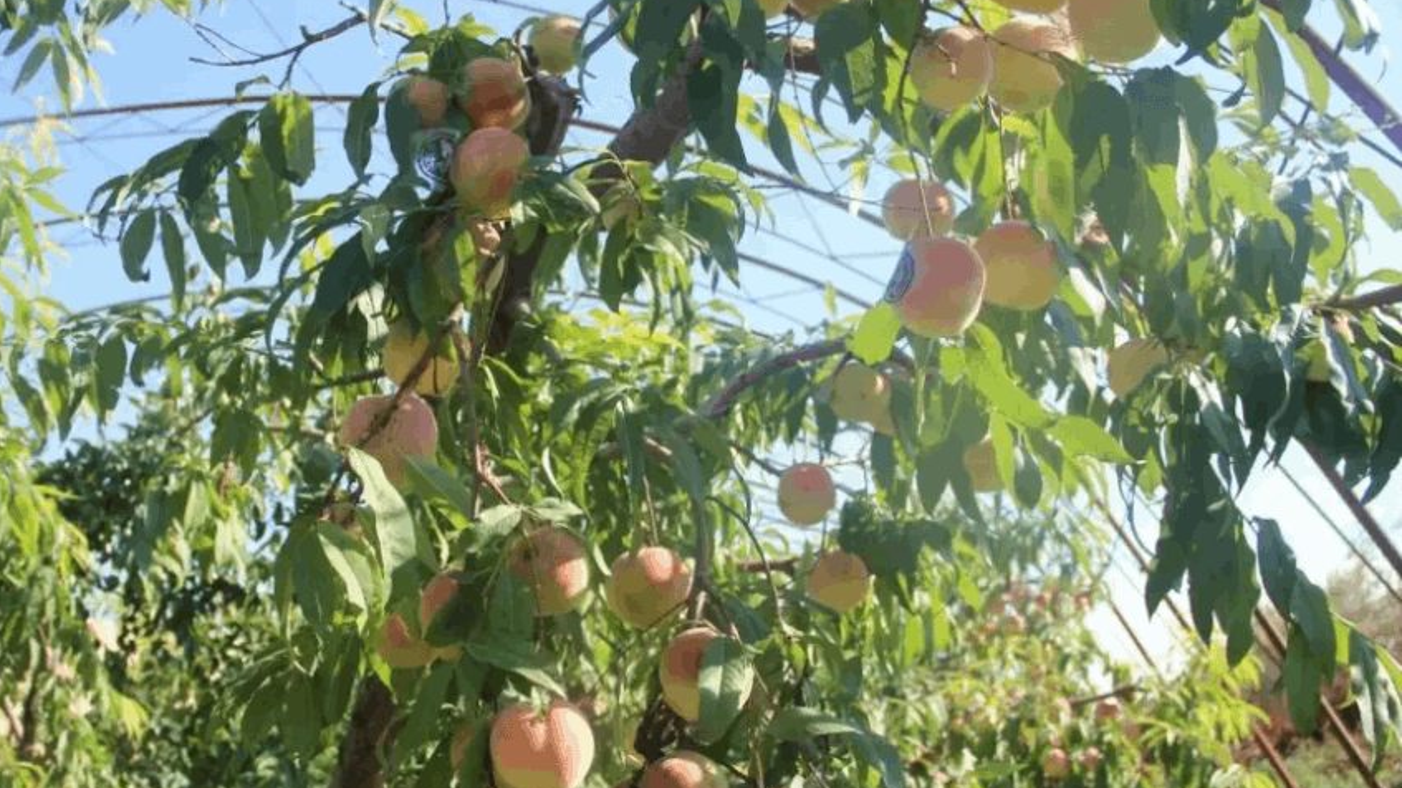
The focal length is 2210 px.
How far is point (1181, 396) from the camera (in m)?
1.775
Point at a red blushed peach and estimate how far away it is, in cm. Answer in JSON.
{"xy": [1114, 9], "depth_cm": 148.7}
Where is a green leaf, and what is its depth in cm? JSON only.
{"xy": [386, 514], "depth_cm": 157.3}
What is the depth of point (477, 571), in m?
1.733
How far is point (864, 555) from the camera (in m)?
2.327
